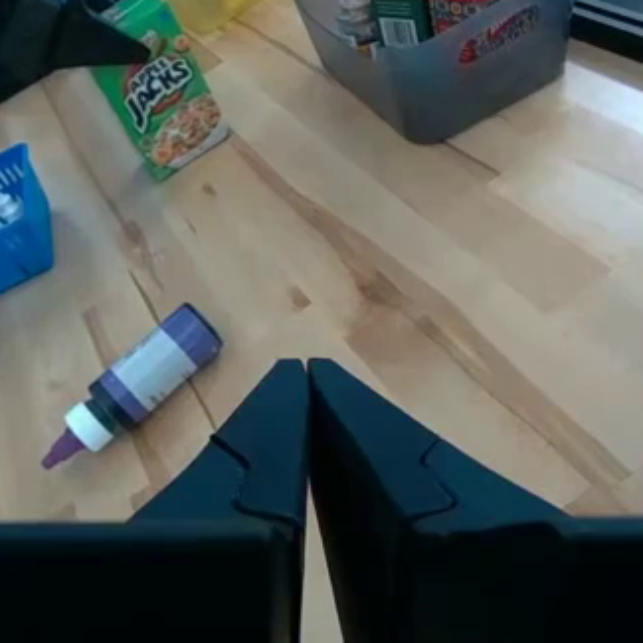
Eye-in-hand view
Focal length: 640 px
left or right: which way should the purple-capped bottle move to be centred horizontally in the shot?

Right

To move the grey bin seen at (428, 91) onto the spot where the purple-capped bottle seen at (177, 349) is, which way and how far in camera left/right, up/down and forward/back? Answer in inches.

Left 6.0 in, down 6.2 in, back 1.7 in

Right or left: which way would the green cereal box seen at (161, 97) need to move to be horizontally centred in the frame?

Right

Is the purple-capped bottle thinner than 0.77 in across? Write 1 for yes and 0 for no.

0

